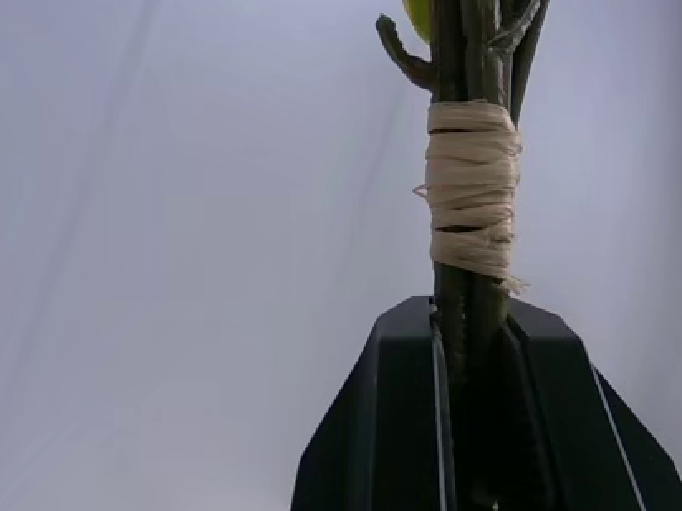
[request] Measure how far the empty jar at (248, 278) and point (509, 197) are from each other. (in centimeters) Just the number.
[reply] empty jar not visible
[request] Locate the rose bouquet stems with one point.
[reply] (469, 376)
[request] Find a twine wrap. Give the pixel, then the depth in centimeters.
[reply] (472, 186), 8.6cm
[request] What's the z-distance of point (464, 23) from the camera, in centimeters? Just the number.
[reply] 8.8
